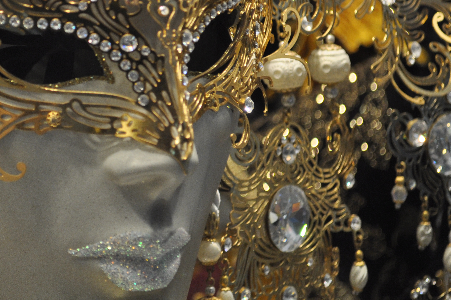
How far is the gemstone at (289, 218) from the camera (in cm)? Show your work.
Edges: (289, 184), (289, 252)
Real size ~ 3.0 cm
Size in pixels = 252 - 184 = 68 px
Focal length ~ 1930 px
Depth = focal length * real size / size in pixels = 1930 * 3.0 / 68 = 85.1 cm
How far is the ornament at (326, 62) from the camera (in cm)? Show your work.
Edges: (329, 34), (329, 84)
Real size ~ 2.1 cm
Size in pixels = 84 - 34 = 50 px
Depth = focal length * real size / size in pixels = 1930 * 2.1 / 50 = 81.1 cm
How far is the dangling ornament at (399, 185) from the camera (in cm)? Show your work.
Edges: (399, 163), (399, 208)
Real size ~ 2.2 cm
Size in pixels = 208 - 163 = 45 px
Depth = focal length * real size / size in pixels = 1930 * 2.2 / 45 = 94.4 cm
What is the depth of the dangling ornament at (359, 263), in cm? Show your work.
Edges: (358, 216), (358, 293)
Real size ~ 3.3 cm
Size in pixels = 293 - 216 = 77 px
Depth = focal length * real size / size in pixels = 1930 * 3.3 / 77 = 82.7 cm
